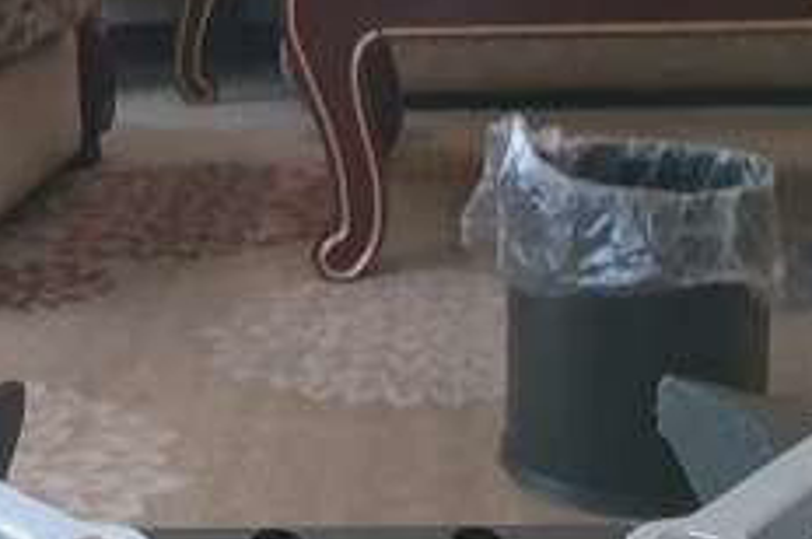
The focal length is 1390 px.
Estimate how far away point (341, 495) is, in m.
1.146
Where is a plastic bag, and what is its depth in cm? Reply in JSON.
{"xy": [586, 215], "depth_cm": 105.9}
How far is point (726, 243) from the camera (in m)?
1.032
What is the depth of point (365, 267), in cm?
173.7
